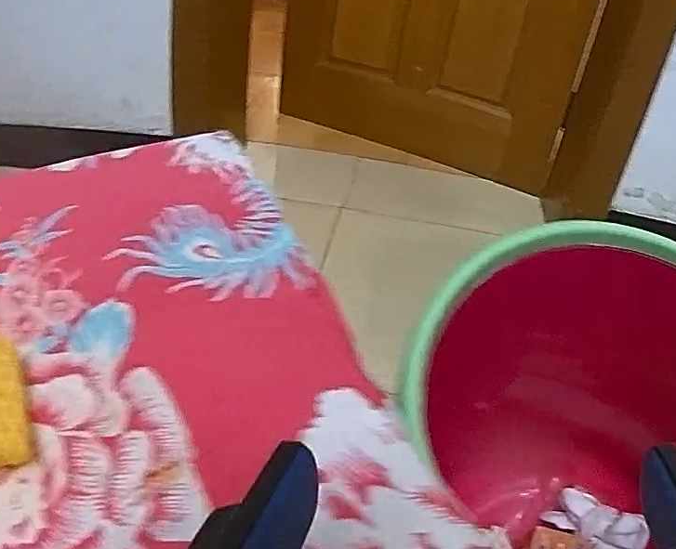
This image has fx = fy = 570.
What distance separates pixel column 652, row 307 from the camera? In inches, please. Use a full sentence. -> In camera coordinates, pixel column 652, row 307 has a depth of 12.7 inches.
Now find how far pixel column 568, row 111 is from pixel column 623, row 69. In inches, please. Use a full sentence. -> The Euclidean distance from pixel column 623, row 69 to pixel column 568, row 111 measures 11.1 inches.
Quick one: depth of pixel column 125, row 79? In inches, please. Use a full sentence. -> The distance from the camera to pixel column 125, row 79 is 46.2 inches.
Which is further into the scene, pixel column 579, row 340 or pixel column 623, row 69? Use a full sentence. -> Between pixel column 579, row 340 and pixel column 623, row 69, the one lying at greater depth is pixel column 623, row 69.
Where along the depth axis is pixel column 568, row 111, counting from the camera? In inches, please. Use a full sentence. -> From the lens, pixel column 568, row 111 is about 48.4 inches away.
